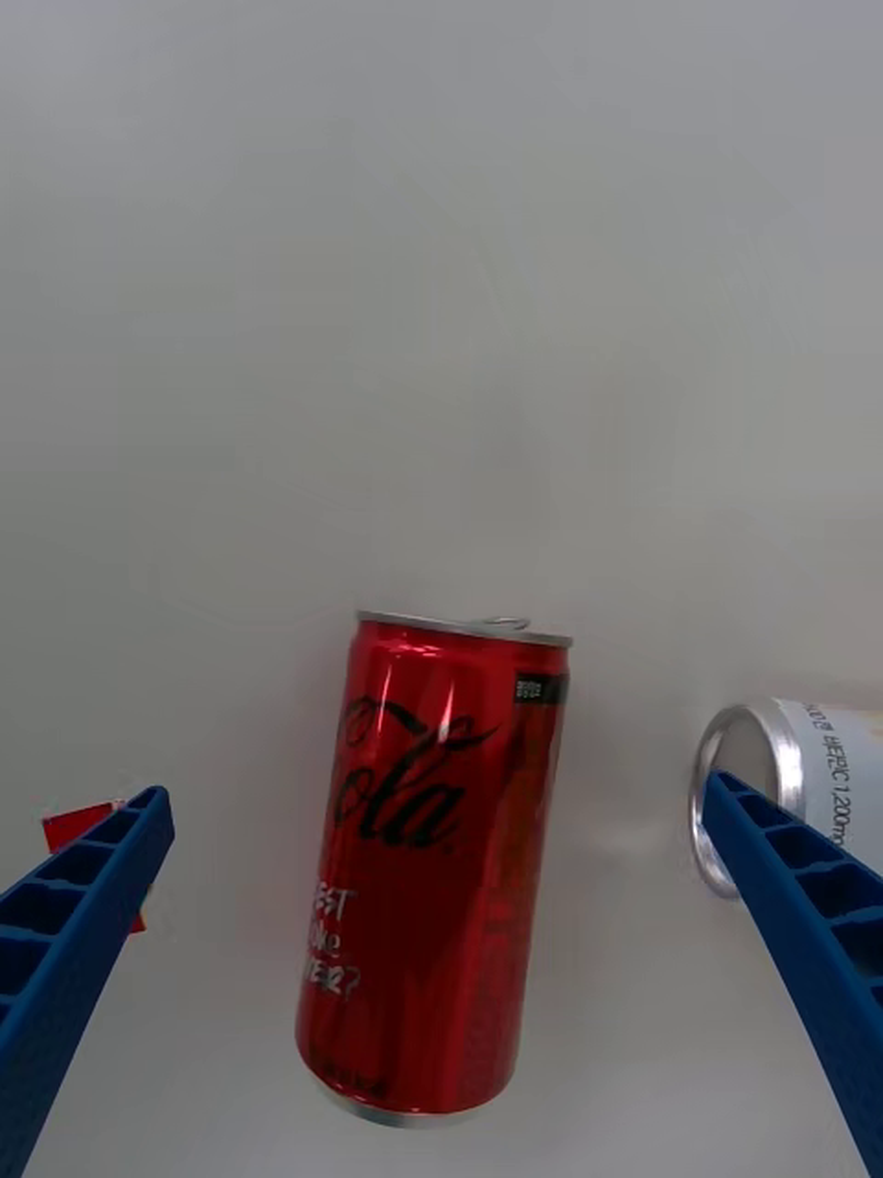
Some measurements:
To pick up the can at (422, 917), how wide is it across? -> roughly 4.8 centimetres
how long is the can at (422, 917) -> roughly 10.2 centimetres
